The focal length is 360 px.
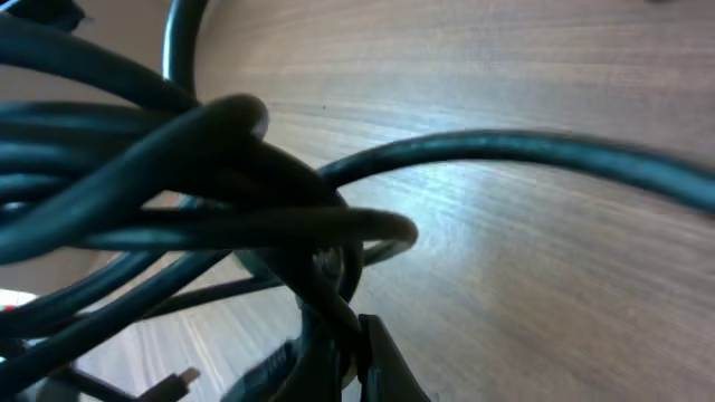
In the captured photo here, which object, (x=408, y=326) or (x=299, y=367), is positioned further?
(x=408, y=326)

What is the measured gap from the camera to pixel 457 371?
0.210 m

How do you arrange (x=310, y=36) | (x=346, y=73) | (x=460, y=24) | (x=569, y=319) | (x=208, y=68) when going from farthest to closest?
1. (x=208, y=68)
2. (x=310, y=36)
3. (x=346, y=73)
4. (x=460, y=24)
5. (x=569, y=319)

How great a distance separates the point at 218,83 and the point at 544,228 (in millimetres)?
591

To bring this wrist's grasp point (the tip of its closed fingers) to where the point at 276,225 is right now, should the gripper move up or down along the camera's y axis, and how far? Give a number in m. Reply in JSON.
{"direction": "up", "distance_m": 0.030}

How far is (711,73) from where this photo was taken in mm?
177

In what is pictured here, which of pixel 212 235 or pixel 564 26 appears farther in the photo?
pixel 564 26

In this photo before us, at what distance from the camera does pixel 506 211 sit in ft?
0.728

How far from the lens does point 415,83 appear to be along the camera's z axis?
31.1cm

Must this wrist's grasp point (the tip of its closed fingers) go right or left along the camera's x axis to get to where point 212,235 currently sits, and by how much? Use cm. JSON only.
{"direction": "left", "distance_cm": 2.8}

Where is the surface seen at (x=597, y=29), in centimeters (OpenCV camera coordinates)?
(15.1, -10.6, 22.2)

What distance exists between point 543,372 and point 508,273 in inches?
2.09

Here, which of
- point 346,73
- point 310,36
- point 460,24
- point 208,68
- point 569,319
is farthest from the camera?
point 208,68

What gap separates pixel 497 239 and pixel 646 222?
7.2 centimetres

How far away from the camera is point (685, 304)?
156 millimetres

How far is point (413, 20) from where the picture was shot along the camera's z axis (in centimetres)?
34.0

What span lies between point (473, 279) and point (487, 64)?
0.159 meters

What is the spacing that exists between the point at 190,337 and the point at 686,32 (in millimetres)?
493

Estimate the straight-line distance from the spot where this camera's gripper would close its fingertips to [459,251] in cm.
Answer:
15.5

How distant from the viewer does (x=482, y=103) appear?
10.21 inches

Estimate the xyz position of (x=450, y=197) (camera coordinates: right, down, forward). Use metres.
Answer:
(0.067, -0.002, 0.251)

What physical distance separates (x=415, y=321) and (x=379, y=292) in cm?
3.6

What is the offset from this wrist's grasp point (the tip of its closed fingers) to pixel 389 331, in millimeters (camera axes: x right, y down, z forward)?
(25, 55, 153)

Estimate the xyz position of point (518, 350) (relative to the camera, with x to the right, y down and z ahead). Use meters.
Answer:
(0.088, 0.080, 0.192)

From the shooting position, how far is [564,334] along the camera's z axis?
0.181 metres

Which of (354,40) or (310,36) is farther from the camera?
(310,36)

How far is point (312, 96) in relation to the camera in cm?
41.4
